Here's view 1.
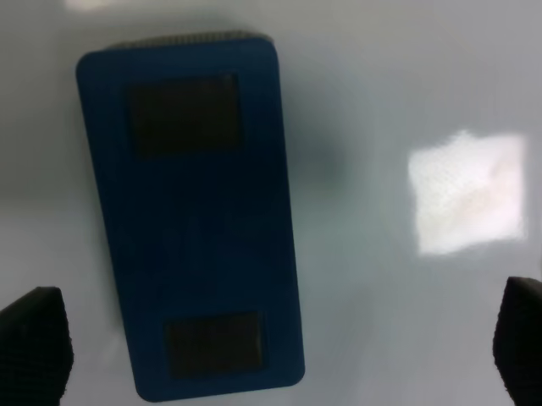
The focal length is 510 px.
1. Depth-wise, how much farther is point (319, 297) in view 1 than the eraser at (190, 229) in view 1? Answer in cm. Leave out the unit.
3.8
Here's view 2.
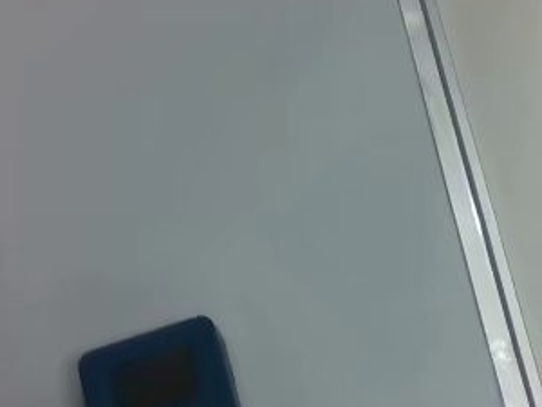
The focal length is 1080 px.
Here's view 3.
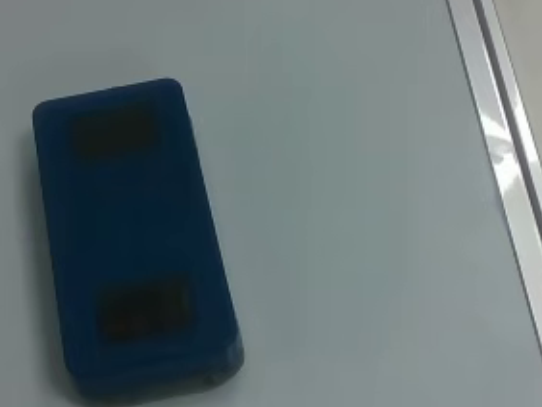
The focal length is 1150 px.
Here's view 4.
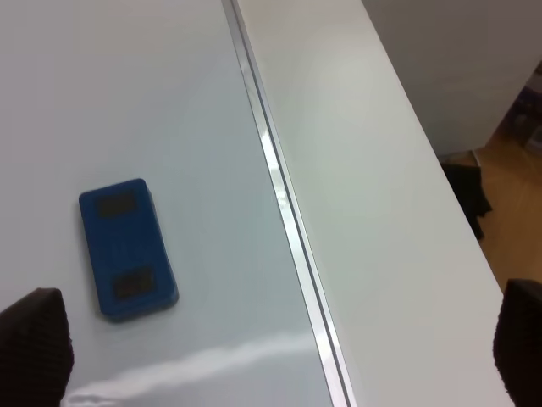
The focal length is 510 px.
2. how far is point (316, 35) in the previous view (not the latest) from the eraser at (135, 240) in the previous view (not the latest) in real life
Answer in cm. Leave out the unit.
13.2
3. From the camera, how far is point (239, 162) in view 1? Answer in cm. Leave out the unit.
14.8
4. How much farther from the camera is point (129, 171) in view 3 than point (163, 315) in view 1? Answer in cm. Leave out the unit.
23.9
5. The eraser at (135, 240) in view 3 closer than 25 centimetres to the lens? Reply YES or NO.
NO
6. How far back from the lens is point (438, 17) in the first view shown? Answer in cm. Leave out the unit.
16.8
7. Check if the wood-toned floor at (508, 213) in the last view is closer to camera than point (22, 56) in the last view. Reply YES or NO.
NO
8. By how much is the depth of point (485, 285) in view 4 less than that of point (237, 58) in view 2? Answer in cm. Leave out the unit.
9.4
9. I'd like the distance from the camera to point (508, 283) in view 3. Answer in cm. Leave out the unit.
39.8
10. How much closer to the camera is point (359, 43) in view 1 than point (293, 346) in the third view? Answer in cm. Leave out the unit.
21.7
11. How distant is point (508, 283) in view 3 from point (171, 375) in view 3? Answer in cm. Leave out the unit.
12.0
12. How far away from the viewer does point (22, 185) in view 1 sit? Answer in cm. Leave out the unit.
18.0
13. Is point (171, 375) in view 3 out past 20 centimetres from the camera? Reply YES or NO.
YES
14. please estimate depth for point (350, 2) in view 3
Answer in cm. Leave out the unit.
47.6
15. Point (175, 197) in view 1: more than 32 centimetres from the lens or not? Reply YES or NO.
NO
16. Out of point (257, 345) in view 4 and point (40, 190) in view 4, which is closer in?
point (257, 345) in view 4
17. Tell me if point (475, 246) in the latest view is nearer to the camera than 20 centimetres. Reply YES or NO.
NO
